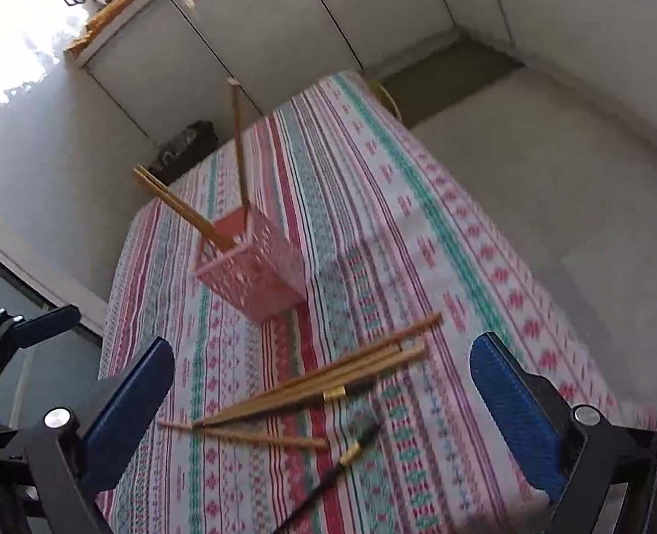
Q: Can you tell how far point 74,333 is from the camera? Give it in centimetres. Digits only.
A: 52.9
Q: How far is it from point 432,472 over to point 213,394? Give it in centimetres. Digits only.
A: 25.0
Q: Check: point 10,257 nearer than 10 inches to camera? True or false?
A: False.
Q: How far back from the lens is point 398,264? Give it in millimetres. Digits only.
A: 354
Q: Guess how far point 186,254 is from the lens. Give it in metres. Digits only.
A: 0.583
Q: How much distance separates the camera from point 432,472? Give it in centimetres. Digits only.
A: 22.7
